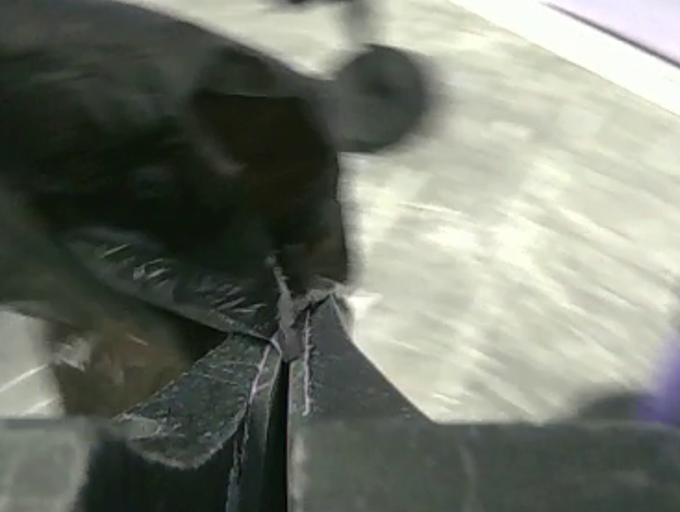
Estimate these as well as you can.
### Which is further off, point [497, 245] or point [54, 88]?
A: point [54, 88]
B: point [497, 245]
B

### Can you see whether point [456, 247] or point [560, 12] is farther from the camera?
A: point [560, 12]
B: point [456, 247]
A

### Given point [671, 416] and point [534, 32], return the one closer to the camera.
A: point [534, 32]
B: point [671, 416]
B

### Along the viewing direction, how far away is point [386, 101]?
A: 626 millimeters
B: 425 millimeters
A

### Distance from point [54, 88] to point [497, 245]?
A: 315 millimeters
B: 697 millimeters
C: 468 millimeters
C

